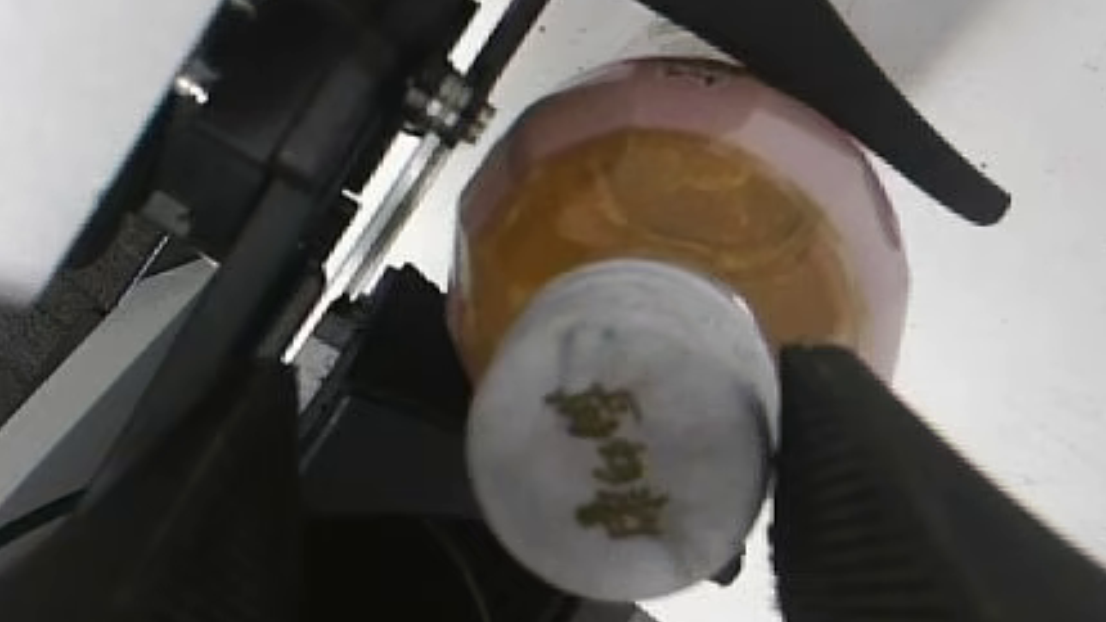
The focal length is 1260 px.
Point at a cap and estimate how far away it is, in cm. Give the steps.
Location: (623, 427)
Opposite edges: (622, 258), (622, 602)
Apparent size = 602 - 258 = 344 px
True size: about 3.4 cm
Depth = focal length * true size / apparent size = 1260 * 3.4 / 344 = 12.5 cm
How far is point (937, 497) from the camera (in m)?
0.089
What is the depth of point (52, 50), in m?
0.102
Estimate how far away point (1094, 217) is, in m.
0.317
